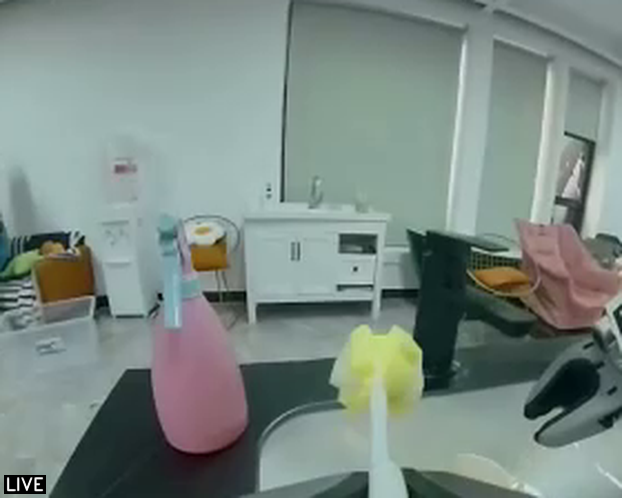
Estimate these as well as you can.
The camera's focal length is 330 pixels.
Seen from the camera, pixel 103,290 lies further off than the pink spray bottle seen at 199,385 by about 2.46 metres.
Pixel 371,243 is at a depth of 2.37 metres.
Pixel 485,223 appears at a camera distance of 3.05 metres.
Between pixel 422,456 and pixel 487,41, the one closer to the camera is pixel 422,456.
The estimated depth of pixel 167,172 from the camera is 2.63 metres.
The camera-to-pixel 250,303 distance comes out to 2.37 metres.
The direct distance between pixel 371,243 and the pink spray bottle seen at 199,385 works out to 2.18 metres.
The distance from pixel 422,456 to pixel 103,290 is 3.09 metres.
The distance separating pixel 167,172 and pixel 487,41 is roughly 2.94 metres.
